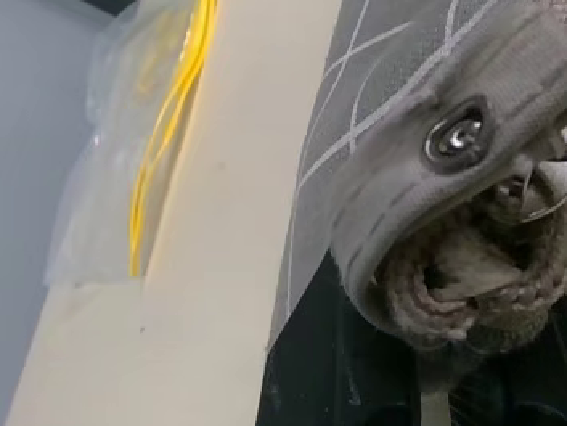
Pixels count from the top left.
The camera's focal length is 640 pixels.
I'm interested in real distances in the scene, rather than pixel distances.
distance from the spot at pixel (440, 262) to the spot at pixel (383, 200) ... 0.3 in
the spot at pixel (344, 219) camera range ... 2.7 in
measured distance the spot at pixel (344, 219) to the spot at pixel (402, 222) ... 0.3 in
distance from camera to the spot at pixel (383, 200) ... 2.5 in
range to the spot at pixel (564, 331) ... 2.6 in
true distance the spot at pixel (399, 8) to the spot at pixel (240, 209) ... 5.1 in
